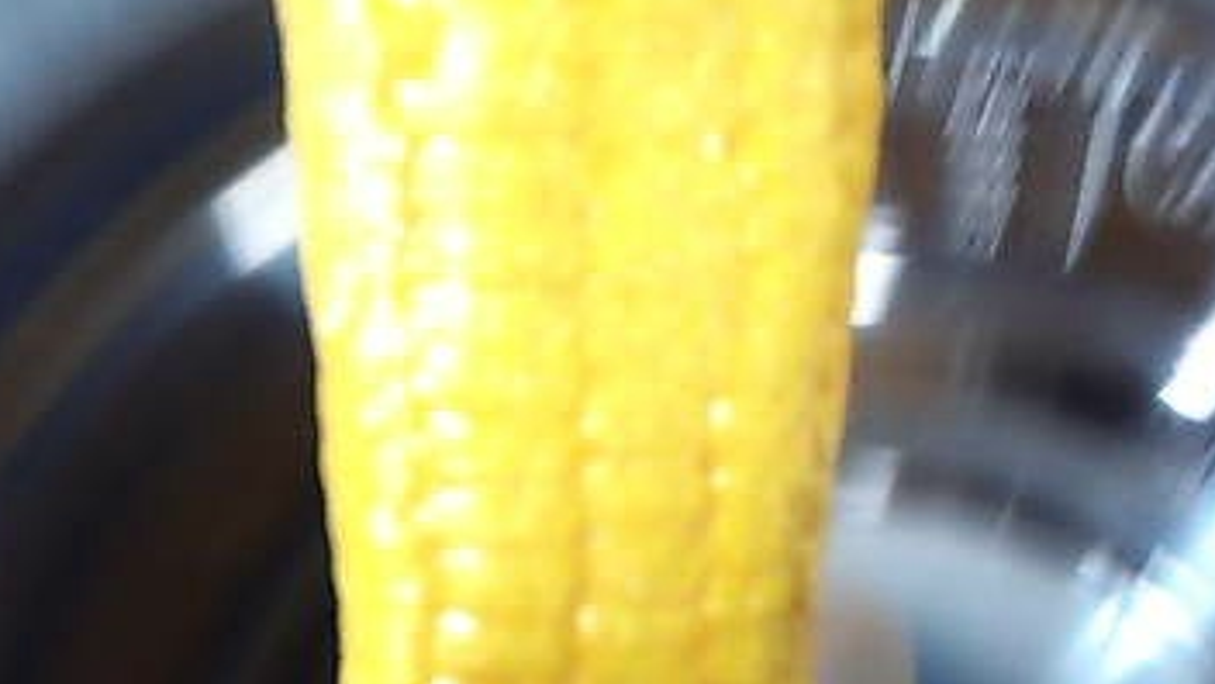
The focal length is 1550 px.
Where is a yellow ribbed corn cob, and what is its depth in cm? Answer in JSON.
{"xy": [571, 388], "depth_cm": 9.0}
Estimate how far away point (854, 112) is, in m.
0.092
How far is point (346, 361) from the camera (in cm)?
9.4
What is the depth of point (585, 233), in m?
0.088
